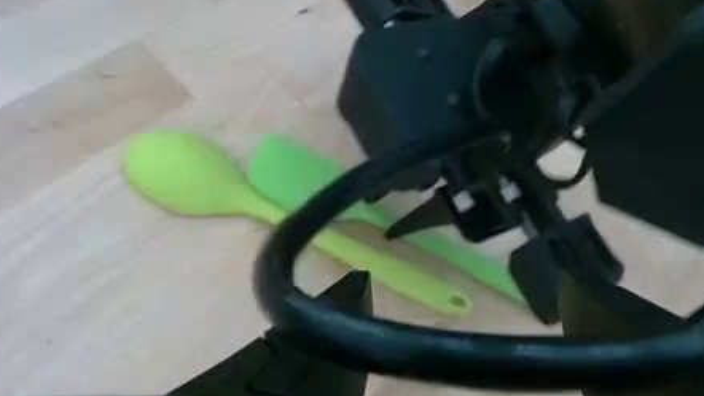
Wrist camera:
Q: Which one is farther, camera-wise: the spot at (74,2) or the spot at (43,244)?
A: spot at (74,2)
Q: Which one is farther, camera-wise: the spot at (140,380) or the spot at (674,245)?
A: spot at (674,245)
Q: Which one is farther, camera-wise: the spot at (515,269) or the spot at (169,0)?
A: spot at (169,0)
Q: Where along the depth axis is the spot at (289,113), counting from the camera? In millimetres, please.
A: 310
